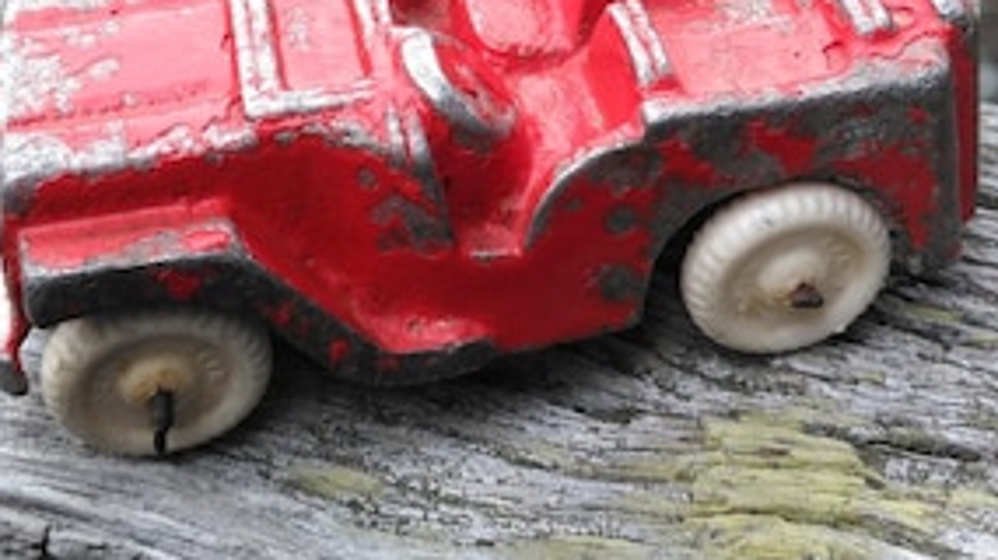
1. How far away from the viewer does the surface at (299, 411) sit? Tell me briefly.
Maybe 24.0 cm.
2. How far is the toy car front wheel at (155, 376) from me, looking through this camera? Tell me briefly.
Depth: 22.8 cm.
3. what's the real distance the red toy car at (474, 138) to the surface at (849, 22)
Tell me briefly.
About 2.9 cm, straight-line.
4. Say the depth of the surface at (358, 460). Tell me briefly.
The camera is 23.5 cm from the surface at (358, 460).
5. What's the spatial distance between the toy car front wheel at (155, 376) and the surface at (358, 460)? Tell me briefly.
That's roughly 1.7 cm.
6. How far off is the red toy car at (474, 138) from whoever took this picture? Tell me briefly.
It's roughly 23.2 cm from the lens.
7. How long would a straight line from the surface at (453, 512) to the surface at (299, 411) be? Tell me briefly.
They're about 1.6 cm apart.
